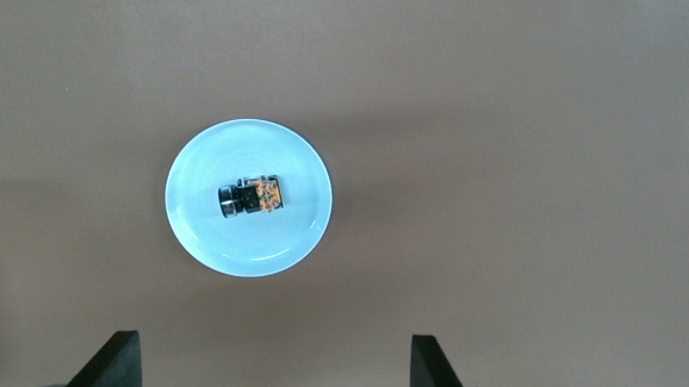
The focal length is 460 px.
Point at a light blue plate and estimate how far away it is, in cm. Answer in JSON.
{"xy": [255, 244], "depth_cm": 54.2}
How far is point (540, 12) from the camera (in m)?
0.505
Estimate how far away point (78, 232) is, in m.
0.526
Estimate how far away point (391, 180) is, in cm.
54.0
